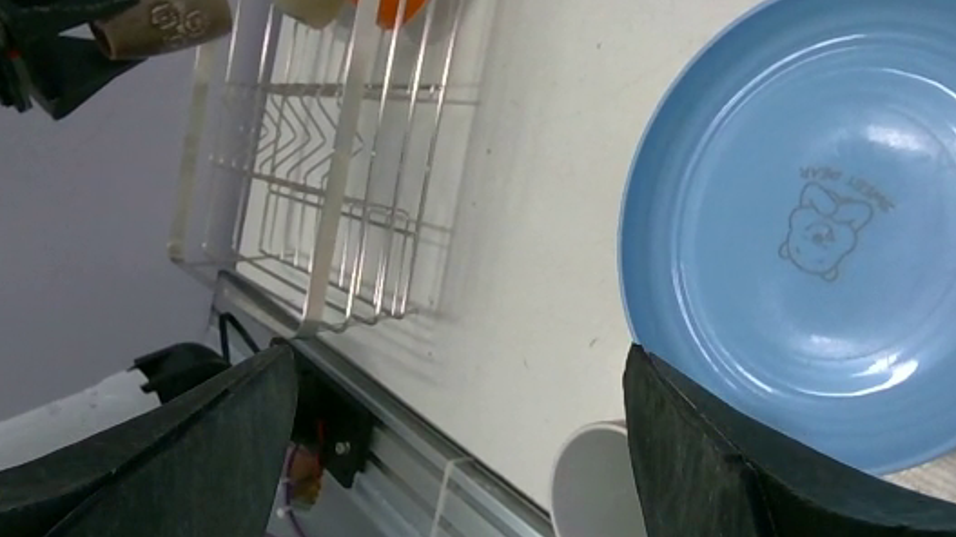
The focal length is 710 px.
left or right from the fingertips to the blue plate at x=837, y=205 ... Right
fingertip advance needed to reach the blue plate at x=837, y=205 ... 132 millimeters
